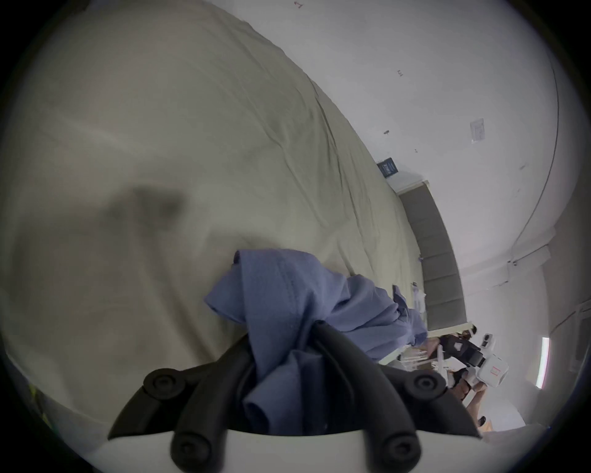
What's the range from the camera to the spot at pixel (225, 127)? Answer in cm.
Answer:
That's 16.1 cm.
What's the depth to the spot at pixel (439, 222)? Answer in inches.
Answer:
About 39.5 in from the camera.
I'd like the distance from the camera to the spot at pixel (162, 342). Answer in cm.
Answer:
7.1 cm, roughly.
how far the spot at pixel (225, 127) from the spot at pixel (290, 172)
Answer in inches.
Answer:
It's about 4.0 in.
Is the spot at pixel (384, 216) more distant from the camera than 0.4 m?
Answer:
Yep
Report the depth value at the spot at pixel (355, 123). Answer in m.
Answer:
0.945 m from the camera.
